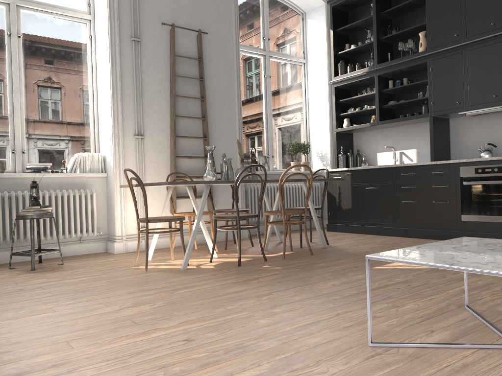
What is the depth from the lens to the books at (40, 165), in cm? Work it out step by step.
Opposite edges: (26, 164), (52, 164)
Real size across the line of sight: about 28.0 cm
Size in pixels = 52 - 26 = 26 px
Focal length: about 430 px
Depth = focal length * real size / size in pixels = 430 * 28.0 / 26 = 463.1 cm
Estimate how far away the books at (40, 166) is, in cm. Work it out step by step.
Opposite edges: (26, 166), (51, 165)
Real size across the line of sight: about 27.7 cm
Size in pixels = sqrt((51 - 26)^2 + (166 - 165)^2) = 25 px
Depth = focal length * real size / size in pixels = 430 * 27.7 / 25 = 476.4 cm
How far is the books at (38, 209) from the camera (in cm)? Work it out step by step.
Opposite edges: (21, 210), (51, 209)
Real size across the line of sight: about 30.6 cm
Size in pixels = sqrt((51 - 21)^2 + (210 - 209)^2) = 30 px
Depth = focal length * real size / size in pixels = 430 * 30.6 / 30 = 438.6 cm
